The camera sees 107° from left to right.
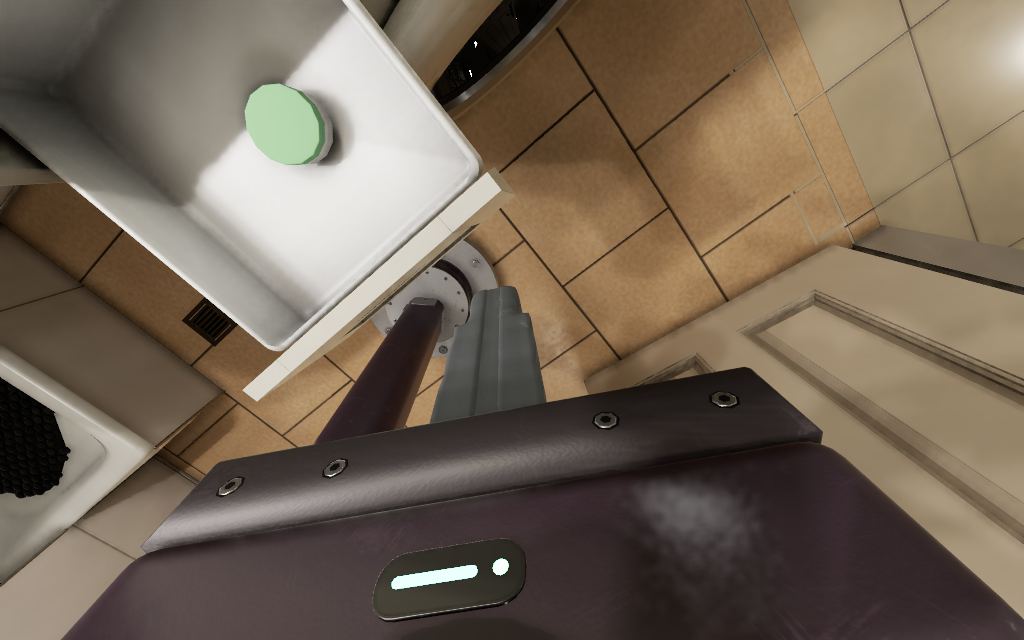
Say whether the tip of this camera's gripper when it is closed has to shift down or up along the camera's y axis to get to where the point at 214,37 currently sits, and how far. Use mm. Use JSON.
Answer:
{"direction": "up", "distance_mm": 155}

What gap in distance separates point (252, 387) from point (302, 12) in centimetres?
21.0

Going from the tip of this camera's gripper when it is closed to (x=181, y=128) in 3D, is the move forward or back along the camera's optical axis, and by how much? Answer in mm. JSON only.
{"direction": "forward", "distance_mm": 47}

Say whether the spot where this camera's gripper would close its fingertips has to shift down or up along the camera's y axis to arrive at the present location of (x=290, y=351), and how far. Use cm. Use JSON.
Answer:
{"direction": "down", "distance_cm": 2.1}

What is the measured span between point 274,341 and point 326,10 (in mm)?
195

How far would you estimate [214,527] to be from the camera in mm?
63

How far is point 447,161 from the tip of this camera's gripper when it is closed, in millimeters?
117

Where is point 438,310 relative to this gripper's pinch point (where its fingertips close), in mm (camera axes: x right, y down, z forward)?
(-168, -18, 714)

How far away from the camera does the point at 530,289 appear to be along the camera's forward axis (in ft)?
3.455

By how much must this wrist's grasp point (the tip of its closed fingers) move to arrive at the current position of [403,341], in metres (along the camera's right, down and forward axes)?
(-0.199, 0.045, 0.532)

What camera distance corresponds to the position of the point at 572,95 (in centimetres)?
87.1

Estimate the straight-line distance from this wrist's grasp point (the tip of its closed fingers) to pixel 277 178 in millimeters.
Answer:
178

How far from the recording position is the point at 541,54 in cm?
83.9

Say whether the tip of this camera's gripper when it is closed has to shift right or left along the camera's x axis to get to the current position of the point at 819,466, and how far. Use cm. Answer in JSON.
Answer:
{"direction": "right", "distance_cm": 4.7}

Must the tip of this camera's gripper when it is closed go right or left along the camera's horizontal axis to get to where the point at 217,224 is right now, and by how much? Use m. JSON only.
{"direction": "left", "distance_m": 0.192}

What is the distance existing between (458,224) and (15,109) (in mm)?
245

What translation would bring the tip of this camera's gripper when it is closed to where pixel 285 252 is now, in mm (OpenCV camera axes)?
(-151, -42, 78)

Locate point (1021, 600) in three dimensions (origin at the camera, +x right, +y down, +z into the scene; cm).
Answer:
(53.2, 29.3, 39.7)

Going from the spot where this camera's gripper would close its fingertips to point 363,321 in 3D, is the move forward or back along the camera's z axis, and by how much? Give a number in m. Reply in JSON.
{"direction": "forward", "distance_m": 0.106}

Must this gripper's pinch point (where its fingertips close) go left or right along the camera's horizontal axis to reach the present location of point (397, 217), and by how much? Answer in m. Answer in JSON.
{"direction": "left", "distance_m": 0.071}
